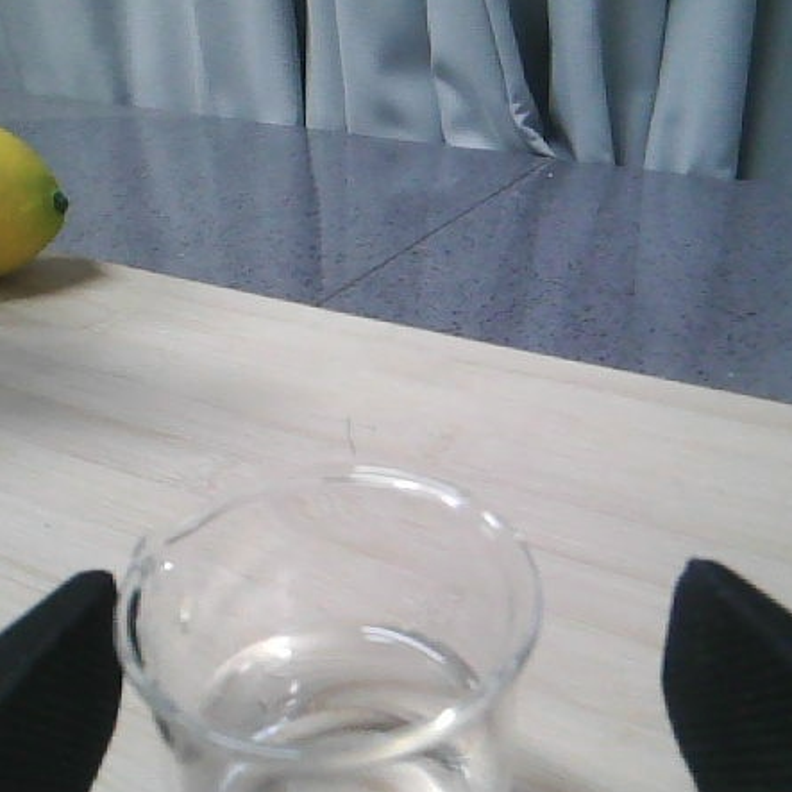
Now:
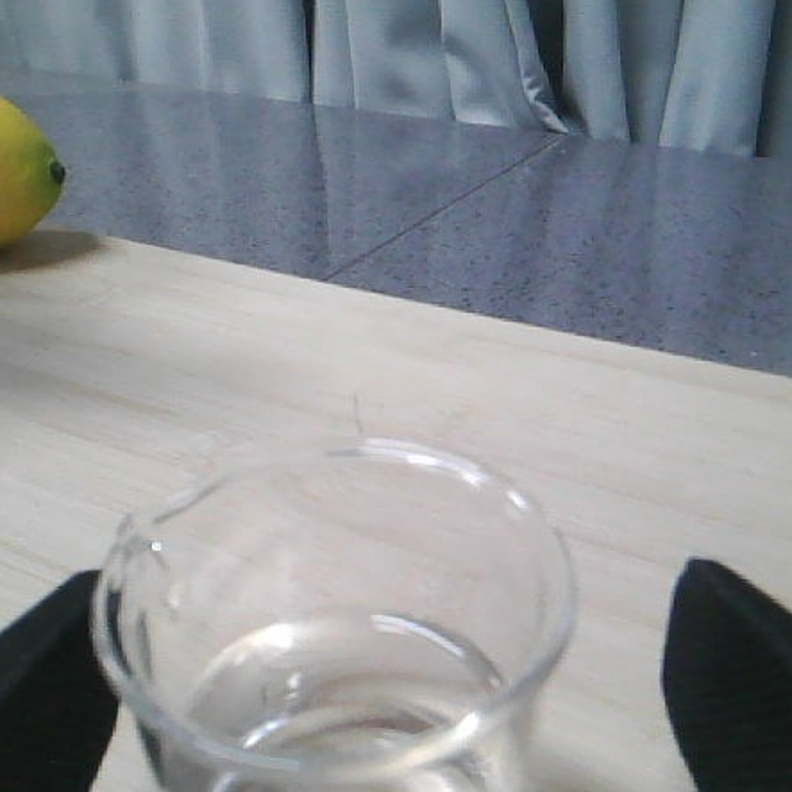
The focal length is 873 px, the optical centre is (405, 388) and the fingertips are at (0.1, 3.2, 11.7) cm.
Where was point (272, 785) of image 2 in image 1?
[274, 778]
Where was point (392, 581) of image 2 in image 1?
[381, 596]
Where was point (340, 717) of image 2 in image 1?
[335, 722]
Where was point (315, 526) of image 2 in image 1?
[311, 545]
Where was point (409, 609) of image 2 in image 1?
[397, 621]
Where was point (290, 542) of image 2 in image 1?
[288, 560]
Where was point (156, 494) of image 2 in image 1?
[160, 515]
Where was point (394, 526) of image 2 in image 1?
[382, 546]
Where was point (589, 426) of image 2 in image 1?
[570, 447]
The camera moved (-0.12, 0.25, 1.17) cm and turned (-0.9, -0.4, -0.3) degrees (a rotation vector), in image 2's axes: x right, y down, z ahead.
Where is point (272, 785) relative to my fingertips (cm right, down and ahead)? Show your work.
Match in image 1: (274, 778)
Lens distortion: small, but there's too little parallax to triangulate reliably
Depth ≈ 9.8 cm
Right of the camera = (x − centre x) × depth ÷ focal length = (272 − 405) × 9.8 ÷ 873 = -1.5 cm
Down from the camera = (y − centre y) × depth ÷ focal length = (785 − 388) × 9.8 ÷ 873 = 4.5 cm
From the fingertips = (right, down, depth) − fingertips = (-1.5, 4.5, 9.8) − (0.1, 3.2, 11.7) = (-1.6, 1.3, -1.9) cm
If I closed now, would that point be between the fingertips? yes
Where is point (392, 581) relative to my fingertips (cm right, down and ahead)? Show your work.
Match in image 1: (381, 596)
Lens distortion: small
Without the rotation = (381, 596) rotated by (0.9, 0.4, 0.3) degrees = (386, 581)
Shift in x = 386 − 392 = -6 px, too small to triangulate
Depth ≈ 11.2 cm
Right of the camera = (x − centre x) × depth ÷ focal length = (392 − 405) × 11.2 ÷ 873 = -0.2 cm
Down from the camera = (y − centre y) × depth ÷ focal length = (581 − 388) × 11.2 ÷ 873 = 2.5 cm
From the fingertips = (right, down, depth) − fingertips = (-0.2, 2.5, 11.2) − (0.1, 3.2, 11.7) = (-0.3, -0.7, -0.5) cm
If I closed now, would that point be between the fingertips? yes
